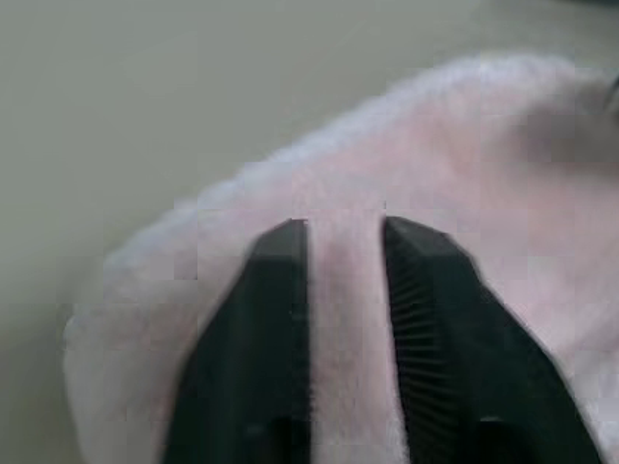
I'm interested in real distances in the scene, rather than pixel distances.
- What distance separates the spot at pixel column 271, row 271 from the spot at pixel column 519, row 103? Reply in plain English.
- I get 12.2 cm.
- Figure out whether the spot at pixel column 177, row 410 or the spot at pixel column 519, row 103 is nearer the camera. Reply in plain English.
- The spot at pixel column 177, row 410 is in front.
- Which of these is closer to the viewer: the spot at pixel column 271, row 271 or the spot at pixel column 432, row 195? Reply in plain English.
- The spot at pixel column 271, row 271 is nearer the lens.
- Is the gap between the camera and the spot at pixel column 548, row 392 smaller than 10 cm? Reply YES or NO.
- YES.
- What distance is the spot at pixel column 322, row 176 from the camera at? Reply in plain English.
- Roughly 14.5 cm.
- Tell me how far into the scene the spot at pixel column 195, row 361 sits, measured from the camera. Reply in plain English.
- About 6.8 cm.
